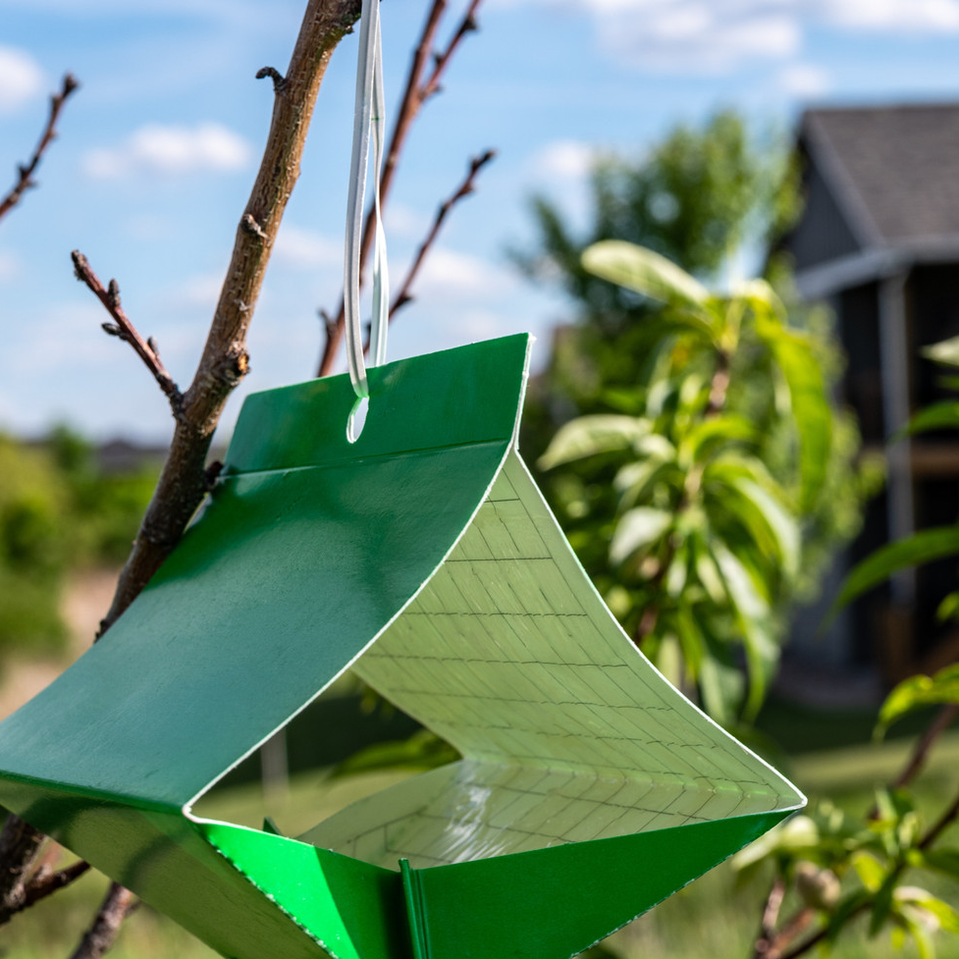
[request] What's the range from the camera to the green leaf at pixel (801,402) (centimetres)? Answer in JSON.
[reply] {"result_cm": 85.9}
